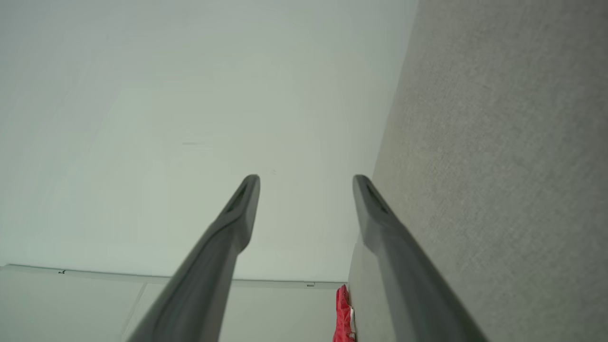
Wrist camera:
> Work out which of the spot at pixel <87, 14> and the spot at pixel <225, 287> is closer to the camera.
the spot at pixel <225, 287>
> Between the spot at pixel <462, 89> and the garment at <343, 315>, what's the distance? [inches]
about 23.9in
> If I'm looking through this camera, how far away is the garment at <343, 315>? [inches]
about 23.7in
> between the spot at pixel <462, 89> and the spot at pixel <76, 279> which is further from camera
the spot at pixel <76, 279>
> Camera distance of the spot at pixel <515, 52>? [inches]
about 6.0in
